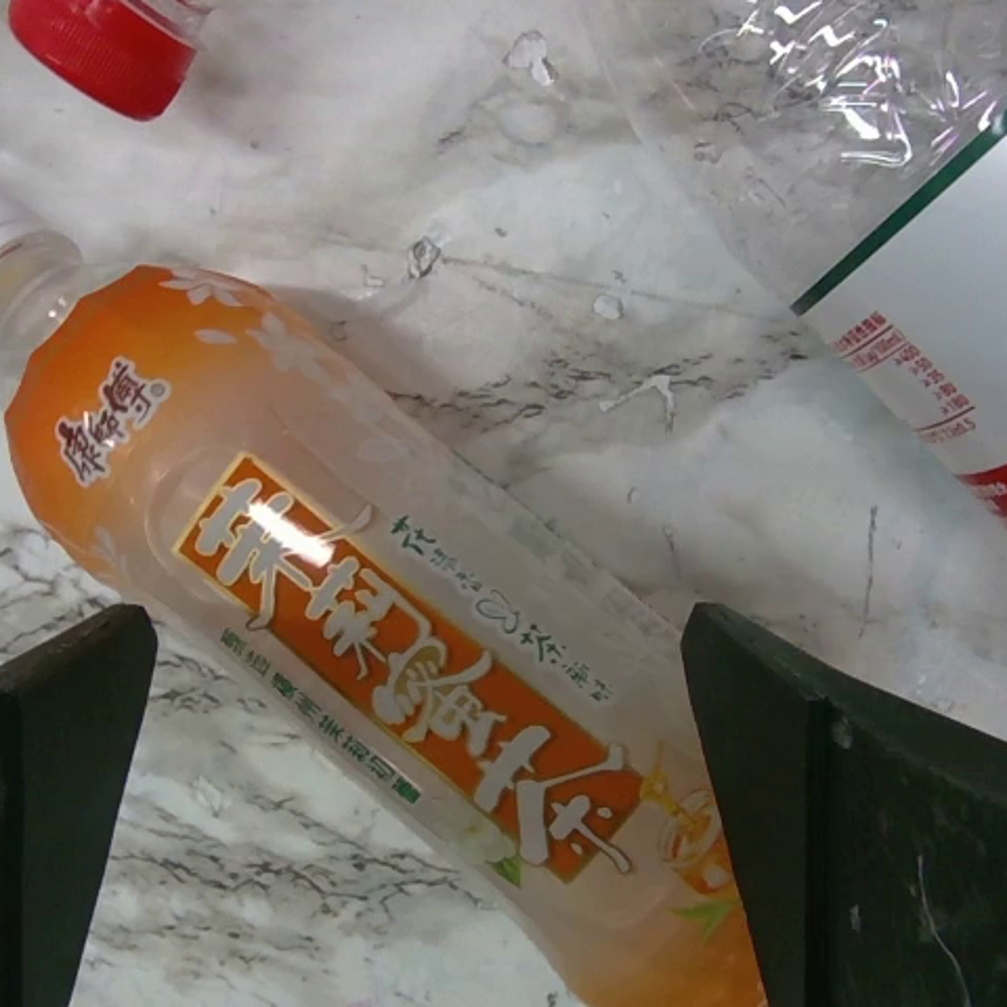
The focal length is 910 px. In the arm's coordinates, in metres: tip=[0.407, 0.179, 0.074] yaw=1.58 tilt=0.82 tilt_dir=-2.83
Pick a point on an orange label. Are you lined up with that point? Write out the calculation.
Orange label: at (405, 666)
Going straight down, the gripper lands at: (411, 621)
Error right in the picture ~ 0.001 m
Error up in the picture ~ -0.006 m
Picture right, in the arm's axes = (cos(yaw), sin(yaw)) = (cos(1.58), sin(1.58)) = (-0.009, 1.000)
Picture up, in the arm's axes = (-sin(yaw), cos(yaw)) = (-1.000, -0.009)
Move = error right * picture right + error up * picture up = 0.001 * (-0.009, 1.000) + (-0.006) * (-1.000, -0.009) = (0.006, 0.001) m
Target = tip + move = (0.407, 0.179) + (0.006, 0.001) = (0.413, 0.180) m
Length of the move = sqrt(0.006**2 + 0.001**2) = 0.006 m
Lined up (within 0.02 m)? 0.006 < 0.02, so yes
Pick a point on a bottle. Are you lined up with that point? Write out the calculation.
Bottle: at (240, 487)
Going straight down, the gripper lands at: (411, 621)
Error right in the picture ~ -0.026 m
Error up in the picture ~ 0.022 m
Picture right, in the arm's axes = (cos(yaw), sin(yaw)) = (cos(1.58), sin(1.58)) = (-0.009, 1.000)
Picture up, in the arm's axes = (-sin(yaw), cos(yaw)) = (-1.000, -0.009)
Move = error right * picture right + error up * picture up = -0.026 * (-0.009, 1.000) + 0.022 * (-1.000, -0.009) = (-0.022, -0.026) m
Target = tip + move = (0.407, 0.179) + (-0.022, -0.026) = (0.385, 0.153) m
Length of the move = sqrt((-0.022)**2 + (-0.026)**2) = 0.034 m
Lined up (within 0.02 m)? 0.034 >= 0.02, so no
